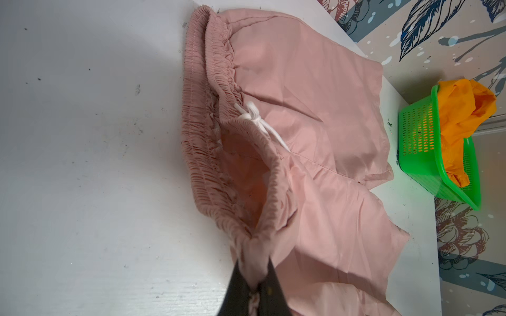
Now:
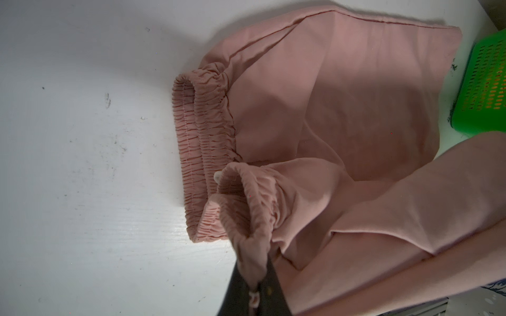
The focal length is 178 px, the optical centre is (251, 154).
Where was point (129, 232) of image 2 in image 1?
[124, 216]
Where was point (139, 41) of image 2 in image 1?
[172, 56]
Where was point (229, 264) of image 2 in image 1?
[221, 276]
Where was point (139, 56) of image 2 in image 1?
[170, 66]
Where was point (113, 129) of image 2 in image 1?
[136, 113]
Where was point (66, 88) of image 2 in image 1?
[107, 74]
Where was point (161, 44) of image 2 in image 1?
[187, 62]
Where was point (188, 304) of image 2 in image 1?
out of view
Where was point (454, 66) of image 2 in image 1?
[390, 124]
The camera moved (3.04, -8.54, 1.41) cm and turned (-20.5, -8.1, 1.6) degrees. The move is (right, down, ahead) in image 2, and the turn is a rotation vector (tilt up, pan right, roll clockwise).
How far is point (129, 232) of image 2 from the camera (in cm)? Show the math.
Match in image 1: (124, 216)
Lens distortion: small
Corrected for the turn = (124, 216) rotated by (20.5, 8.1, -1.6) degrees = (165, 150)
Disparity in y = 150 - 232 = -82 px
Pixels from centre = 150 - 154 = -4 px
Depth = (focal length × move down - pixels from centre × move ahead) / disparity = (178 × (-8.54) - (-4) × 1.41) / (-82) = (-1520.12 - (-5.64)) / (-82) = -1514.48 / (-82) = 18.5 cm
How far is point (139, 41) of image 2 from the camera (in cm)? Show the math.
Match in image 1: (172, 56)
Lens distortion: small, but non-square pixels can throw off triangulation
Depth by eye ≈ 16.6 cm
